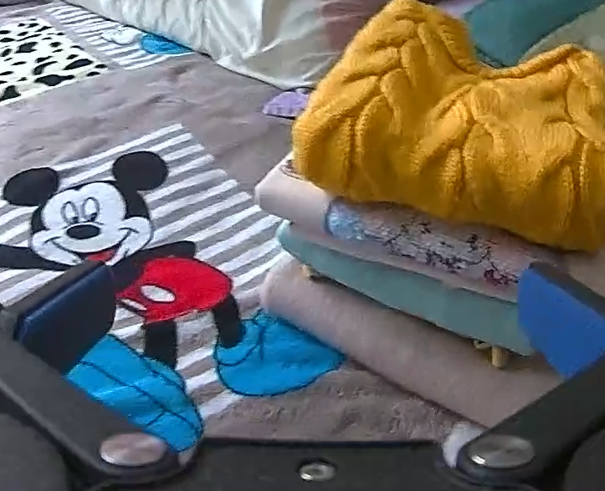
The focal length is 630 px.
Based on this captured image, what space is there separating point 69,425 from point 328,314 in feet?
1.15

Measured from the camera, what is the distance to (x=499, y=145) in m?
0.32

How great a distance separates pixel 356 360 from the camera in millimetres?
419

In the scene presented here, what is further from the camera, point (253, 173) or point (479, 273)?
point (253, 173)

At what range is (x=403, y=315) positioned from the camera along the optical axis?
1.303 ft

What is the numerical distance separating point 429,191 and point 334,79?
0.319 feet

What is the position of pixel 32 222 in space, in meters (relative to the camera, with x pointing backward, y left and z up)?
(-0.520, 0.239, 0.013)

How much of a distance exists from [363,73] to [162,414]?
24.8 centimetres

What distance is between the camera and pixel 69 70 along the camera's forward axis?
739mm

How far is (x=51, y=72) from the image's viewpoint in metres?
0.74

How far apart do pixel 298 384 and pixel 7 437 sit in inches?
13.75

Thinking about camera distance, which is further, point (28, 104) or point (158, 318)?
point (28, 104)

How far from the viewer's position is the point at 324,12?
68.9cm

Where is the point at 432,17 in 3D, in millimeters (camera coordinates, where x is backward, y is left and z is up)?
(-419, -93, 161)

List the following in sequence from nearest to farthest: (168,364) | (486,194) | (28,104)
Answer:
(486,194) < (168,364) < (28,104)

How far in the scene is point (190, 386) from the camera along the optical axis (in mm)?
401

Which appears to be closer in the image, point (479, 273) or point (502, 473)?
point (502, 473)

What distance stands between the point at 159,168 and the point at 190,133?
0.223 feet

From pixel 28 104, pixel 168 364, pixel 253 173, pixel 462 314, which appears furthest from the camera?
pixel 28 104

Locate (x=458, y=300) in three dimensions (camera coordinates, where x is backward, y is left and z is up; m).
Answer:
(-0.356, -0.090, -0.034)

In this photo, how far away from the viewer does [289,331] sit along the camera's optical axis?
1.442 ft

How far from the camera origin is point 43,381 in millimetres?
77

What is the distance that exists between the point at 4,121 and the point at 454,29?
0.50 metres
